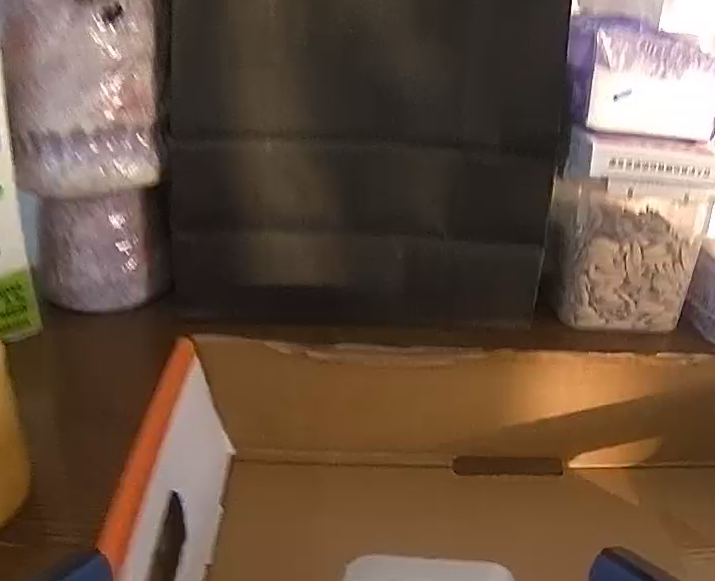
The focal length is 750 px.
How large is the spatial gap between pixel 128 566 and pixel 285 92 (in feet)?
1.09

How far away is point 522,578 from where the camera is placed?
1.010 ft

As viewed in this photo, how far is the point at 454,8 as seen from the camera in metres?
0.45

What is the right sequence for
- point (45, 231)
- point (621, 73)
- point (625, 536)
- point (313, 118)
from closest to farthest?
point (625, 536) → point (621, 73) → point (313, 118) → point (45, 231)

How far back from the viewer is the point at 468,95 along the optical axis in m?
0.47

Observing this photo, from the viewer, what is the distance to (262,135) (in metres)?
0.48

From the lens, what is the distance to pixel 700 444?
14.87 inches

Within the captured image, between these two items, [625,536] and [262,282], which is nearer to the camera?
[625,536]

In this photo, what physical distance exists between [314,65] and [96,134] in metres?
0.15

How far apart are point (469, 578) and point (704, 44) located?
0.38 m

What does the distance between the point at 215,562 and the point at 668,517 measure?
22.4 cm

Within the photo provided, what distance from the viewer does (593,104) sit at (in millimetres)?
445

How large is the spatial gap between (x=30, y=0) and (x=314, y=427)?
12.63 inches

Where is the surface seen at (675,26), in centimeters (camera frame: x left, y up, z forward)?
(-20.6, 17.7, 43.8)

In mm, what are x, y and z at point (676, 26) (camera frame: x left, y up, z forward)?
(-206, 177, 438)

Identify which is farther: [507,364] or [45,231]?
[45,231]

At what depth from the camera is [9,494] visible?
32.4 centimetres

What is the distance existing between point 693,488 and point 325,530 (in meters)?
0.20

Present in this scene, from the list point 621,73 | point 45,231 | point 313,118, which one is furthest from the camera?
point 45,231

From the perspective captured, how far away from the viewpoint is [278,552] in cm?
31.8

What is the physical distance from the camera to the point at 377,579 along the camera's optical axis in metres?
0.25

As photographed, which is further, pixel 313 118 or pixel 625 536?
pixel 313 118

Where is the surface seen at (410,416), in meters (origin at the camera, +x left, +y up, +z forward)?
(-0.026, -0.062, 0.367)
